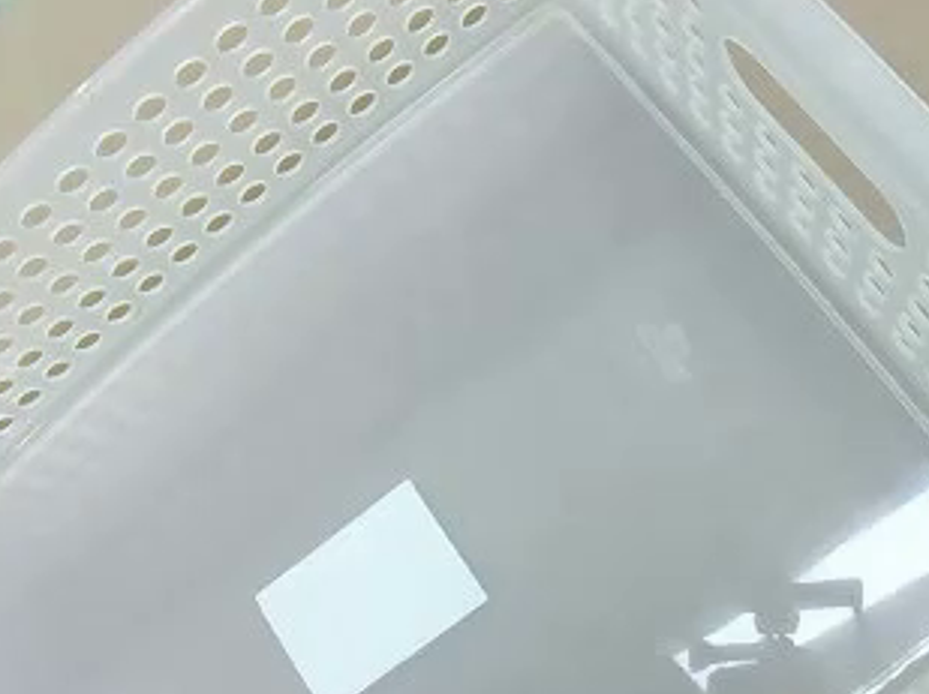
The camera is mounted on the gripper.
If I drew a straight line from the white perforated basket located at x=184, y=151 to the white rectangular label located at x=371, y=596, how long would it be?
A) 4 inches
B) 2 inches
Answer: A
